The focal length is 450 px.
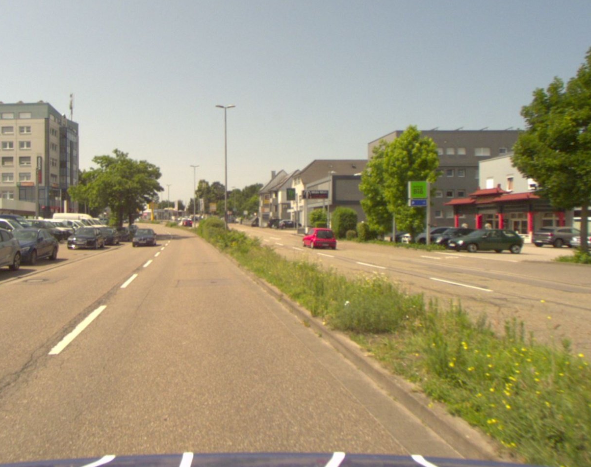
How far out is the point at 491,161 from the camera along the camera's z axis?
56.6 metres

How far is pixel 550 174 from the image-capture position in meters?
19.9

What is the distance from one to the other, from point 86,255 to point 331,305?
19.6 m

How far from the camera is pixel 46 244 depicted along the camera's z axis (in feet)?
56.7

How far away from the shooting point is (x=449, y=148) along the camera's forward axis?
6669 cm

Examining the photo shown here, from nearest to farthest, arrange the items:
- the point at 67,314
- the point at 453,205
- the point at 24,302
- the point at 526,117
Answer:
the point at 67,314 → the point at 24,302 → the point at 526,117 → the point at 453,205

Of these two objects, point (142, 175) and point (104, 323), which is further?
point (142, 175)

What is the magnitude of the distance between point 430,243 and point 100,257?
2048cm

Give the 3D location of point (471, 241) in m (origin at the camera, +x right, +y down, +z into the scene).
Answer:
(9.19, 0.46, 28.33)

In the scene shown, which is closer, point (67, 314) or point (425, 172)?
point (67, 314)

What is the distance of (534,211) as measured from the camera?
45827mm

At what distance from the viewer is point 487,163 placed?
57.2m

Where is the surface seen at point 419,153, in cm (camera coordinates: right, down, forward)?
(704, -499, 3048)

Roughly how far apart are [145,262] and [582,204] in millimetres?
16509

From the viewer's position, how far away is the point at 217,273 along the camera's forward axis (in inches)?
566

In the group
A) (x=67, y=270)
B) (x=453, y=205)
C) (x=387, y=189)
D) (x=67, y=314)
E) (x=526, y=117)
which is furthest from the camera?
(x=453, y=205)

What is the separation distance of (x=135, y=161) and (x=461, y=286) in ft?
142

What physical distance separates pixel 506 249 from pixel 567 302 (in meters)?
17.5

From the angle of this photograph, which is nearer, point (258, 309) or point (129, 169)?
point (258, 309)

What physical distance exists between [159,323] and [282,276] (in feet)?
12.9

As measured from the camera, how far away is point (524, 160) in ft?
61.5

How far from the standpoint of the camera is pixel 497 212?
5072 centimetres

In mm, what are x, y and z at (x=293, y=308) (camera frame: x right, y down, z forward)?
(-173, 1334, 8153)
